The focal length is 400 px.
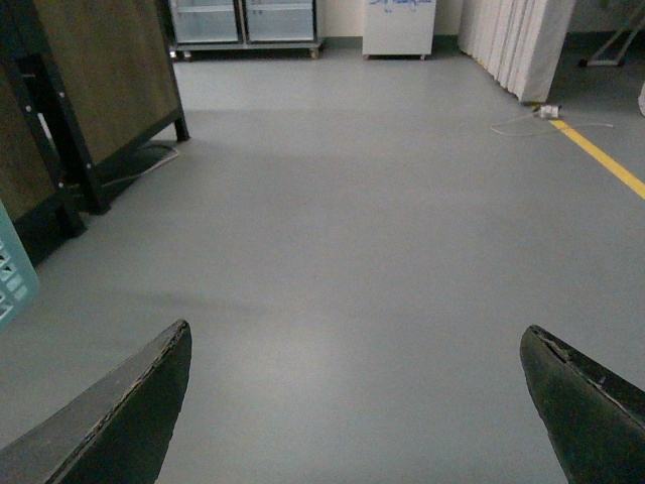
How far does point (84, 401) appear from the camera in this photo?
7.0 cm

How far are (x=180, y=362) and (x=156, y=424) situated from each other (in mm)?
14

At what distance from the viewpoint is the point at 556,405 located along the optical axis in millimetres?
86

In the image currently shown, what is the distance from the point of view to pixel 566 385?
83 mm

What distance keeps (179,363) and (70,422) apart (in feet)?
0.088

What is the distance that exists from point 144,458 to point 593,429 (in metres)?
0.087

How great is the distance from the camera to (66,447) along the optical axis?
0.061m

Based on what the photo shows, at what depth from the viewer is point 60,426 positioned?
0.212ft

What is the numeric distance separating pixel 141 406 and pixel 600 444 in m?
0.087

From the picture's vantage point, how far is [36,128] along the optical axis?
0.982m

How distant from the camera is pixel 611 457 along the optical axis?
72 millimetres

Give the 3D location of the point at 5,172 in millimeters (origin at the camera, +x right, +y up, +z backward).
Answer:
(-720, 168, -902)

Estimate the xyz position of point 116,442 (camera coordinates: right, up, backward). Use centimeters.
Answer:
(-3.6, -3.4, -6.9)

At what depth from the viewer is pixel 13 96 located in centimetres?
91.7

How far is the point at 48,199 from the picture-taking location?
1.033 metres

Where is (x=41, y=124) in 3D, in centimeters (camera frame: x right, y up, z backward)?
(-70.4, 30.7, -99.6)
